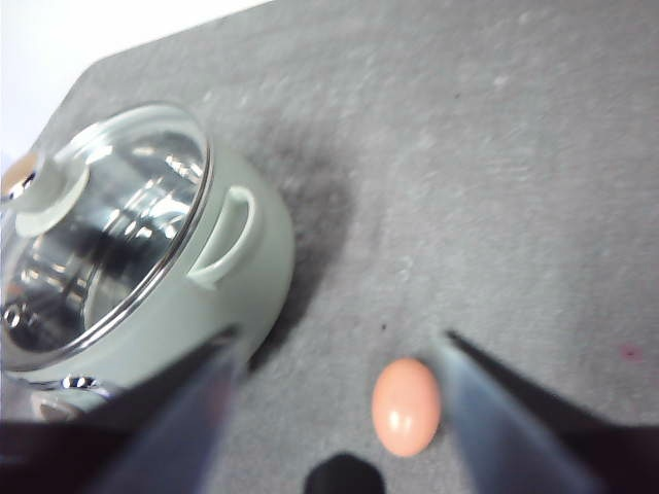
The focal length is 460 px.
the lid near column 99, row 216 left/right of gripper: left
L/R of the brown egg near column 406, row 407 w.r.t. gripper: right
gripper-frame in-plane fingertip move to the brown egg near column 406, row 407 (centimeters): right 4.2, down 12.1
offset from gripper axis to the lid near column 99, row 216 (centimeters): left 21.6, down 5.6
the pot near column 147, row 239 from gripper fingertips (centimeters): 35.8
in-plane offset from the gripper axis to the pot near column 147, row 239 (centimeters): left 17.9, down 8.2
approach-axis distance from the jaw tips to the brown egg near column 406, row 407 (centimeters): 11.2
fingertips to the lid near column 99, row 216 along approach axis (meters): 0.290
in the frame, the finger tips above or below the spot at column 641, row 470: above
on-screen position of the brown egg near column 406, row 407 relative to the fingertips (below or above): below
